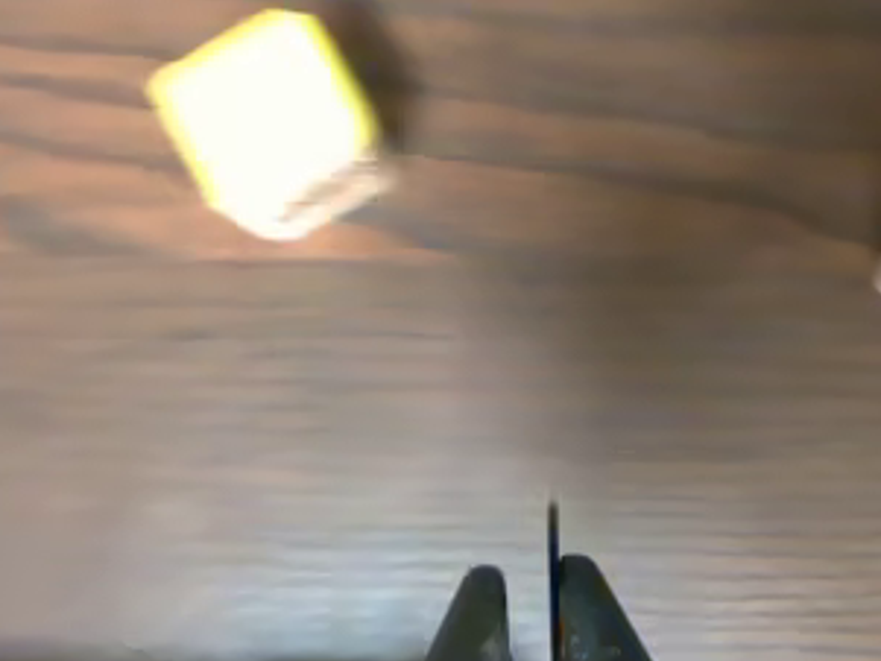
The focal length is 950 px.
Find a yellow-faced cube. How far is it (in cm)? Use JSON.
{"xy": [261, 103], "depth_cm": 17.7}
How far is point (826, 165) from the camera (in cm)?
20.0
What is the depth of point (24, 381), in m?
0.204
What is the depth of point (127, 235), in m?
0.207
